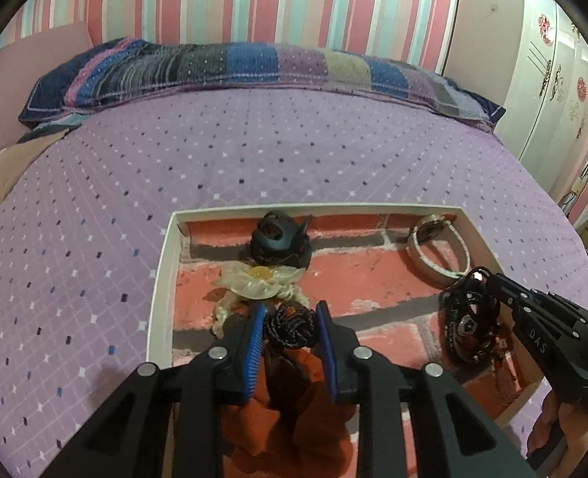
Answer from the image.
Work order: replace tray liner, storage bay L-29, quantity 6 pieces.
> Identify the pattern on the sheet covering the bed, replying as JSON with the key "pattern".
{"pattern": "dots"}
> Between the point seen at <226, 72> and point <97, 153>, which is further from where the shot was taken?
the point seen at <226, 72>
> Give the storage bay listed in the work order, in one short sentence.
The storage bay is L-29.
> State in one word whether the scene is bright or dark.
Bright
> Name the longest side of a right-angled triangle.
The hypotenuse
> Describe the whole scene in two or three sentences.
A shallow, pale-rimmed tray holding several hair accessories sits on a bed, with black and blue gripper jaws reaching over it. Another black gripper, with a hand beside it, comes in from the right. Folded bedding lies across the far end of the bed, in front of a striped backdrop.
